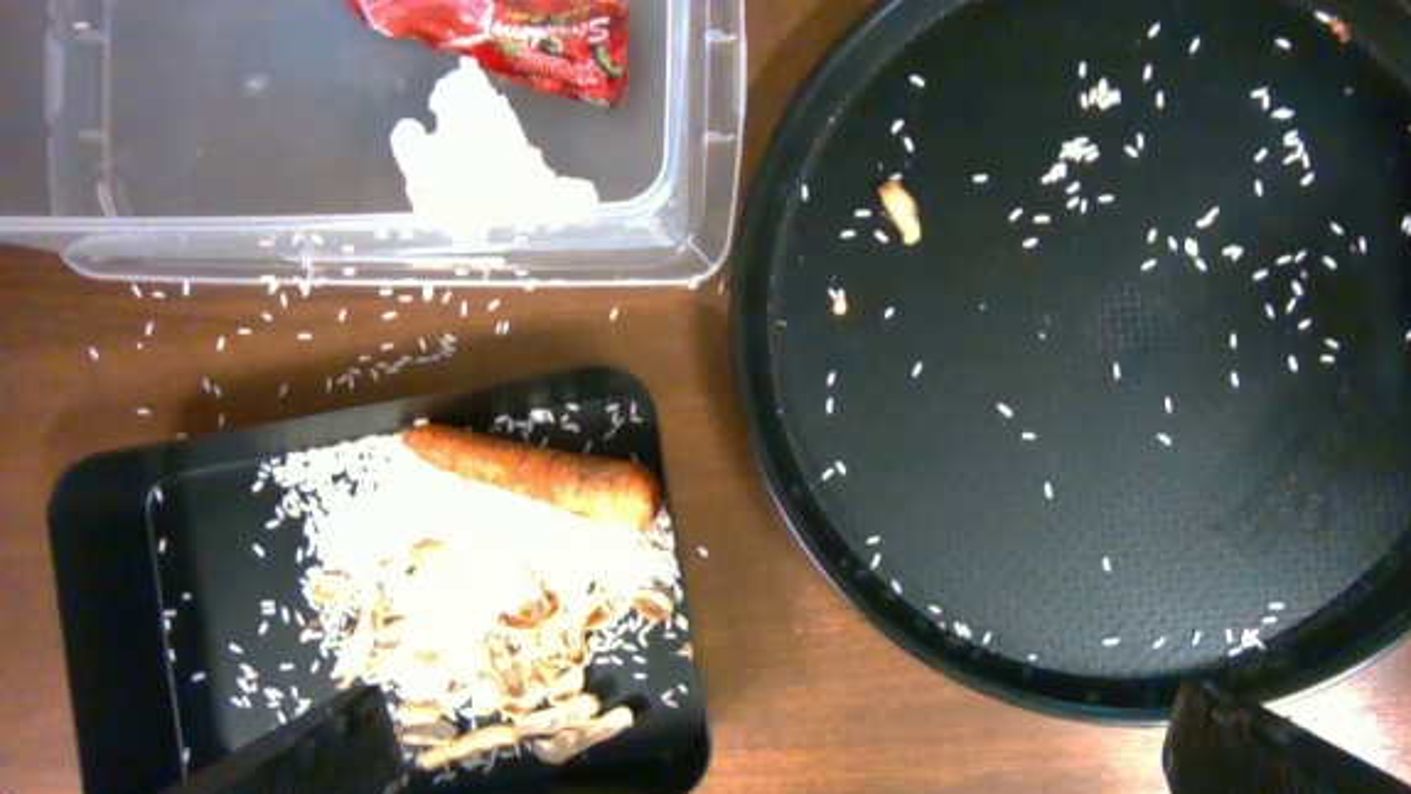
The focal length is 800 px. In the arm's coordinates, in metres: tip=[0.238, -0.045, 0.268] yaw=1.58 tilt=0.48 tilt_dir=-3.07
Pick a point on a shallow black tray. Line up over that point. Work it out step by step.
Shallow black tray: at (161, 492)
Spot straight below the gripper: (805, 531)
Error right in the image: about -0.308 m
Error up in the image: about 0.014 m
Image right, in the arm's axes = (cos(yaw), sin(yaw)) = (cos(1.58), sin(1.58)) = (-0.009, 1.000)
Image up, in the arm's axes = (-sin(yaw), cos(yaw)) = (-1.000, -0.009)
Move = error right * image right + error up * image up = -0.308 * (-0.009, 1.000) + 0.014 * (-1.000, -0.009) = (-0.011, -0.308) m
Goal = tip + move = (0.238, -0.045) + (-0.011, -0.308) = (0.227, -0.353) m
Length of the move = sqrt((-0.011)^2 + (-0.308)^2) = 0.308 m
Already lined up (within 0.02 m)? 0.308 >= 0.02, so no
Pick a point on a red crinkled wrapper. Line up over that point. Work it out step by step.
Red crinkled wrapper: at (549, 40)
Spot straight below the gripper: (805, 531)
Error right in the image: about -0.115 m
Error up in the image: about 0.217 m
Image right, in the arm's axes = (cos(yaw), sin(yaw)) = (cos(1.58), sin(1.58)) = (-0.009, 1.000)
Image up, in the arm's axes = (-sin(yaw), cos(yaw)) = (-1.000, -0.009)
Move = error right * image right + error up * image up = -0.115 * (-0.009, 1.000) + 0.217 * (-1.000, -0.009) = (-0.216, -0.117) m
Goal = tip + move = (0.238, -0.045) + (-0.216, -0.117) = (0.022, -0.162) m
Length of the move = sqrt((-0.216)^2 + (-0.117)^2) = 0.246 m
Already lined up (within 0.02 m)? 0.246 >= 0.02, so no
